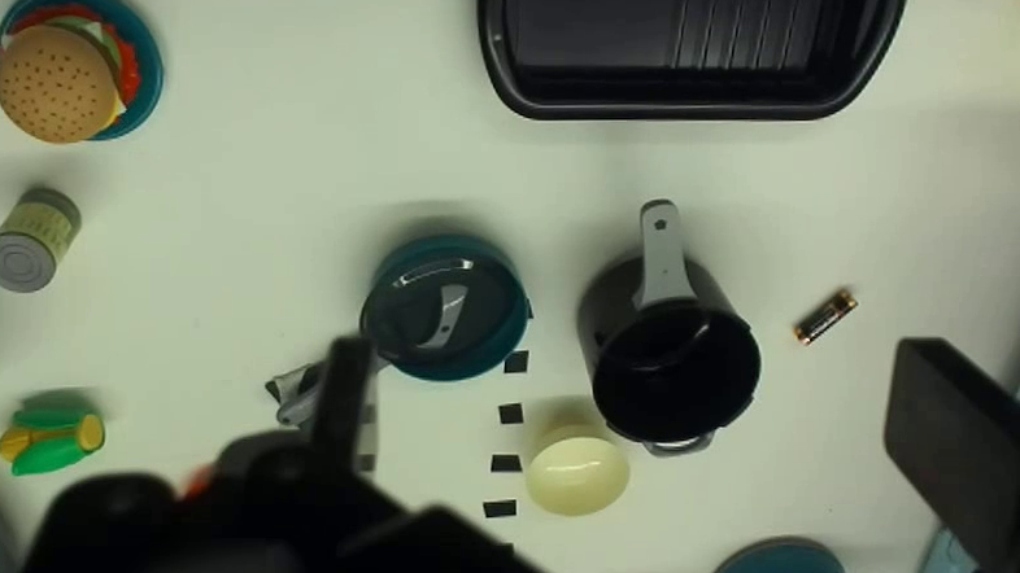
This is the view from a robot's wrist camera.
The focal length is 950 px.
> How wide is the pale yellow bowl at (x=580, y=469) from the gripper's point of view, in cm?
8.0cm
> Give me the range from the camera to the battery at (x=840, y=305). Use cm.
70.3cm
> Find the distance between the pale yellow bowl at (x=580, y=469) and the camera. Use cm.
75.7cm
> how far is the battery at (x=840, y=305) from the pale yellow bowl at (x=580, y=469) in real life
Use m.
0.234m
